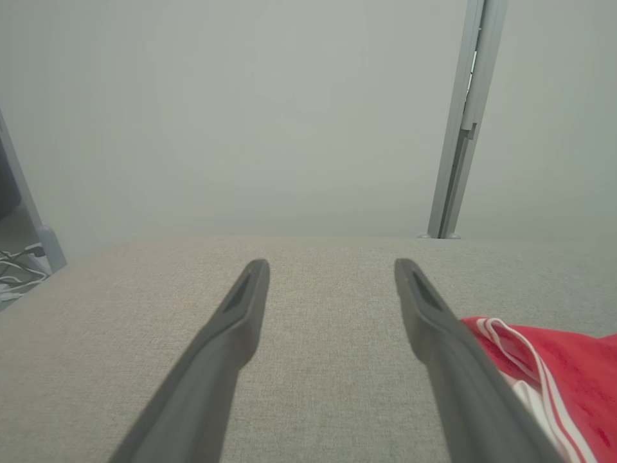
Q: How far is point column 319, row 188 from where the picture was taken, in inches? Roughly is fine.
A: 28 inches
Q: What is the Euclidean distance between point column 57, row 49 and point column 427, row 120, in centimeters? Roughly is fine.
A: 74 centimeters
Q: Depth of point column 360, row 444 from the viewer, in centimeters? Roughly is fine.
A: 19 centimeters
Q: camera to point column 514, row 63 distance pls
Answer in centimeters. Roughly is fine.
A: 58 centimeters
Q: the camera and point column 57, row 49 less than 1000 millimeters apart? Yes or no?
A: Yes
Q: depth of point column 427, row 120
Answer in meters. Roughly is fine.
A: 0.63 meters
